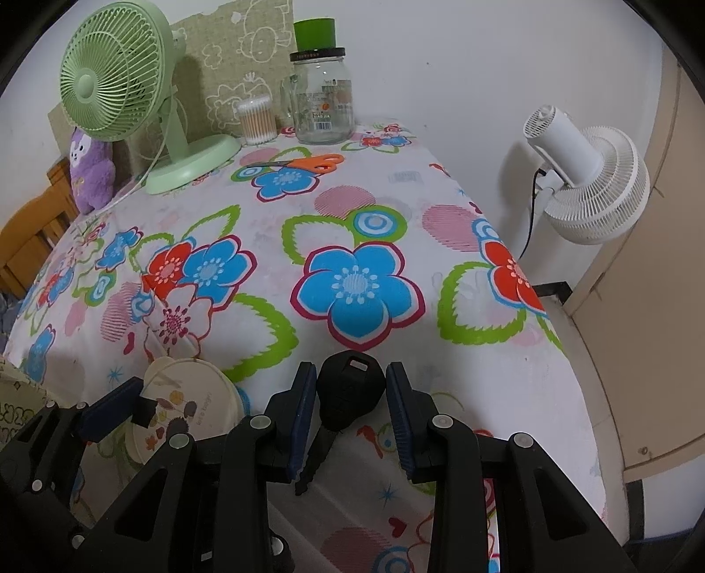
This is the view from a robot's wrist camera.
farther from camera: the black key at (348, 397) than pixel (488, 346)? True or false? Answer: False
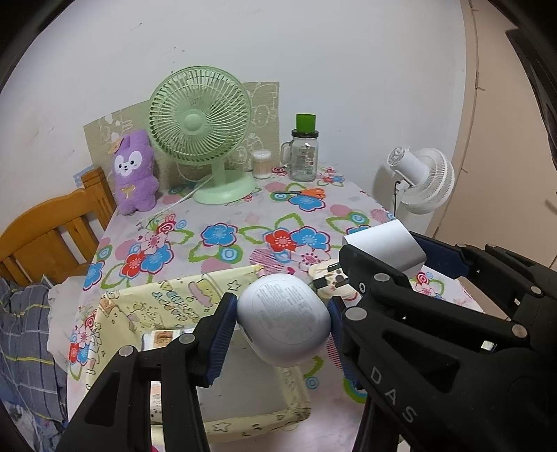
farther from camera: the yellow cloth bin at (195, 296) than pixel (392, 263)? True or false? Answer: True
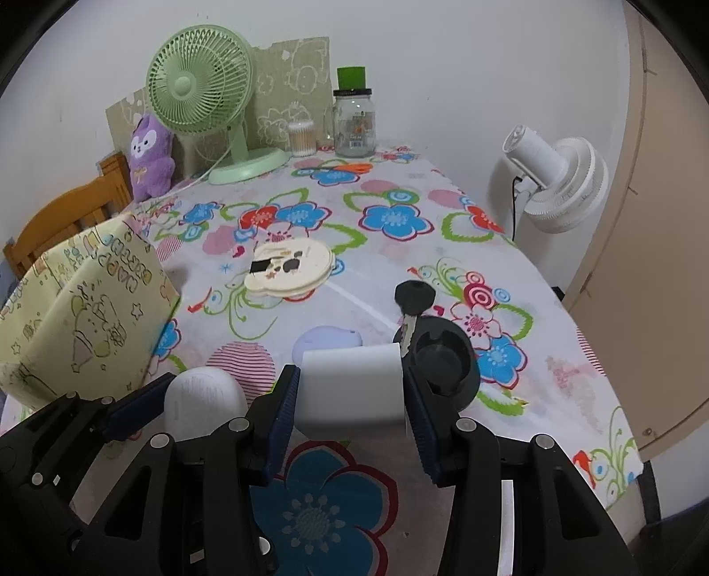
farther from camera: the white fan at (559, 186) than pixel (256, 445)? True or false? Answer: True
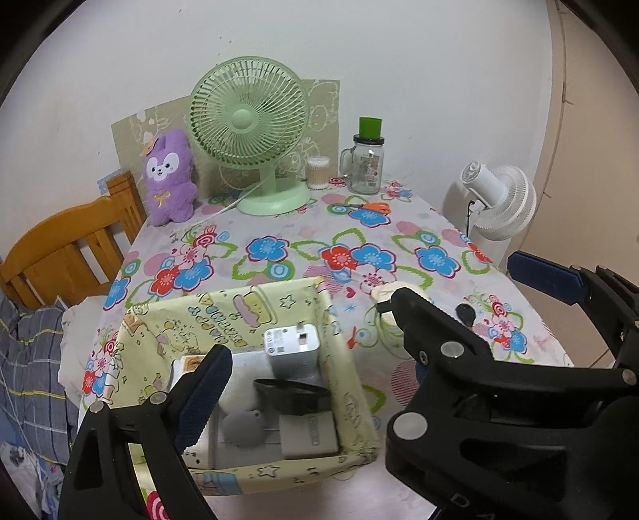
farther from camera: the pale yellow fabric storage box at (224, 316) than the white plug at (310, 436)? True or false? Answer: True
